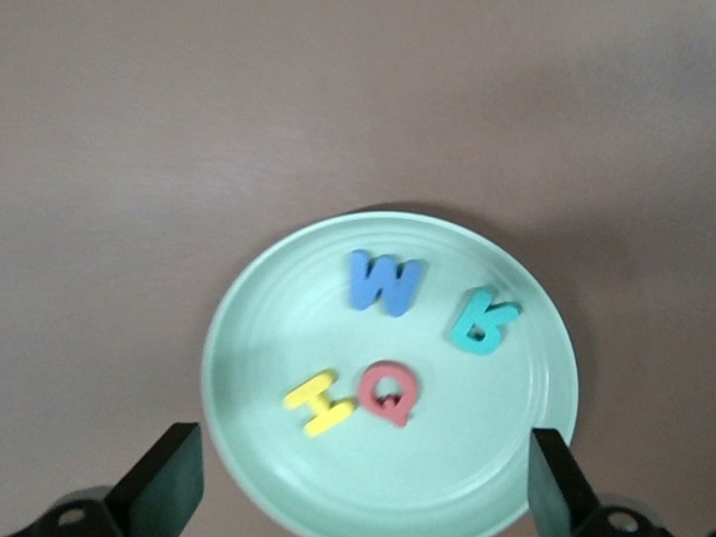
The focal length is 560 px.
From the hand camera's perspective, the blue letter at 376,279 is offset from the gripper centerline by 3.2 cm up.
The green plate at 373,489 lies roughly 18.4 cm from the fingertips.
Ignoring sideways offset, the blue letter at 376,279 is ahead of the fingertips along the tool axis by 13.9 cm.
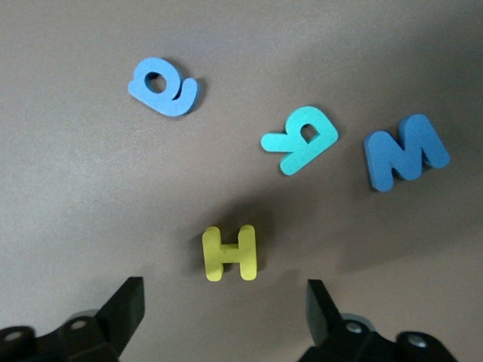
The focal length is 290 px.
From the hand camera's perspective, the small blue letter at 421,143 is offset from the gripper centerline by 8.4 cm up.
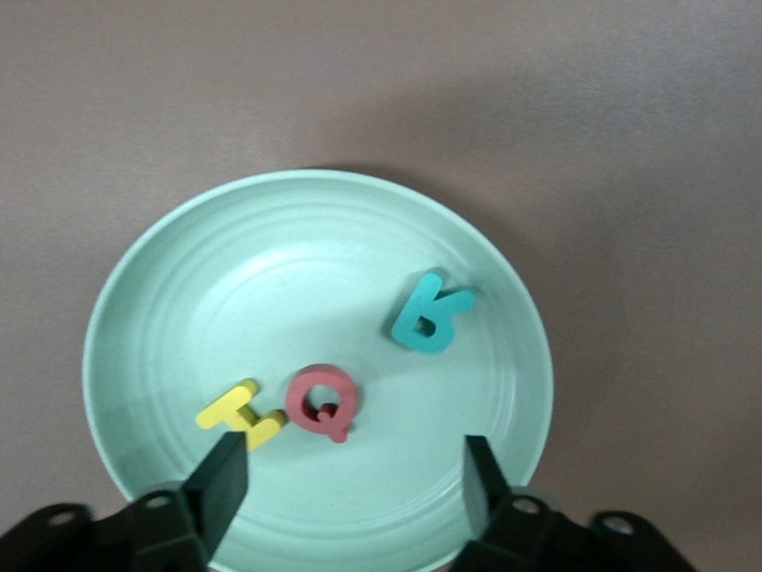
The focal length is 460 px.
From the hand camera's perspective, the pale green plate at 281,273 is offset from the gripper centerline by 6.6 cm up.
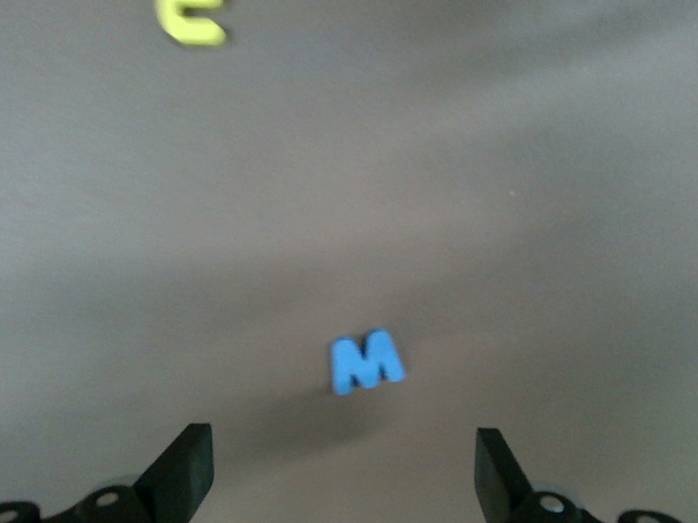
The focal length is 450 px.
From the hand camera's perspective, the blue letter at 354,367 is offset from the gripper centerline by 1.0 cm up.
